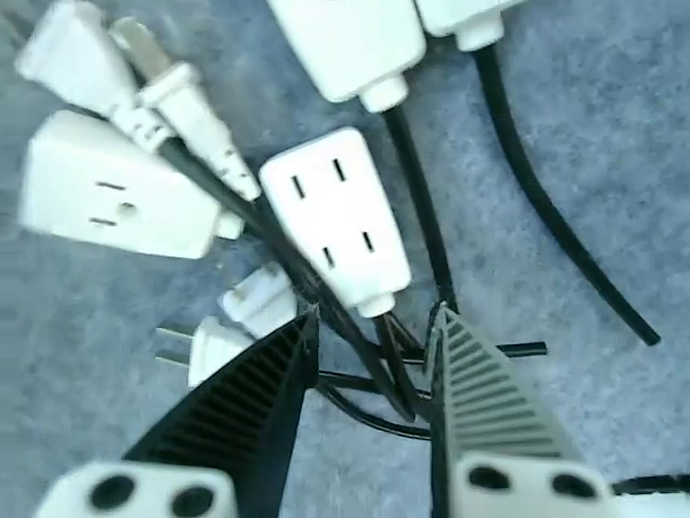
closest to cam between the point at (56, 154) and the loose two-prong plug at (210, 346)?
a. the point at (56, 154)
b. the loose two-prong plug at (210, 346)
a
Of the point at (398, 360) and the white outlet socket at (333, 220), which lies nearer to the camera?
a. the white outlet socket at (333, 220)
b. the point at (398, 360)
a
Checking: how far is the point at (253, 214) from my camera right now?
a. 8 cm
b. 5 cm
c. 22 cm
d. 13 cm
d
